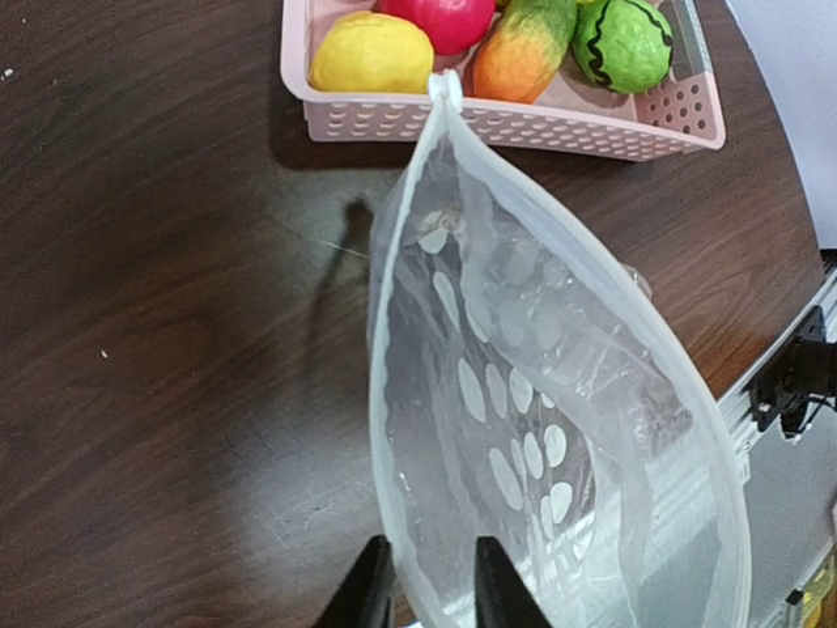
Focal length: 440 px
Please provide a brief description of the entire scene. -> A translucent plastic bag with pale oval markings stands open on a dark wood-grain surface. Behind it is a pink perforated basket holding colourful fruit-shaped items, including yellow, red, orange-and-green, and green ones. The dark tips of a gripper are visible at the bottom edge.
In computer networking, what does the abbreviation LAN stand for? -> Local area network
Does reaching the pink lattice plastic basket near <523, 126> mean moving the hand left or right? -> Right, that's it.
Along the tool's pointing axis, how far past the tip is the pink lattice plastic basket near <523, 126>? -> I'd say 20.0 centimetres.
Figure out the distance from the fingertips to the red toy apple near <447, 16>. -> Roughly 26.6 centimetres.
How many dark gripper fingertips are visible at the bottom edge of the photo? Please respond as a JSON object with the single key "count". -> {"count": 2}
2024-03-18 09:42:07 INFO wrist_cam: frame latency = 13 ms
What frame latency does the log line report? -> 13 ms
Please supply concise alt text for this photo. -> Open translucent bag beside a basket of fruit-shaped items
